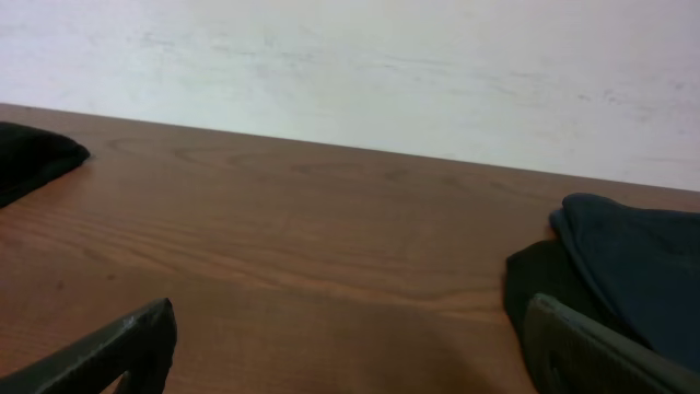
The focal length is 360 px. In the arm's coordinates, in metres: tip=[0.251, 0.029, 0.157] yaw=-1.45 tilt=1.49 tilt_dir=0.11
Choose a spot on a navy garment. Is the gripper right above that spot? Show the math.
Navy garment: at (632, 245)
Where the gripper would land: below the picture
Gap right in the picture ~ 0.296 m
Gap up in the picture ~ 0.221 m
Picture right, in the arm's axes = (cos(yaw), sin(yaw)) = (cos(-1.45), sin(-1.45)) = (0.121, -0.993)
Picture up, in the arm's axes = (-sin(yaw), cos(yaw)) = (0.993, 0.121)
Move = gap right * picture right + gap up * picture up = 0.296 * (0.121, -0.993) + 0.221 * (0.993, 0.121) = (0.255, -0.267) m
Target = tip + move = (0.251, 0.029) + (0.255, -0.267) = (0.506, -0.238) m
Length of the move = sqrt(0.255**2 + (-0.267)**2) = 0.369 m
Lined up (within 0.02 m)? 0.369 >= 0.02, so no
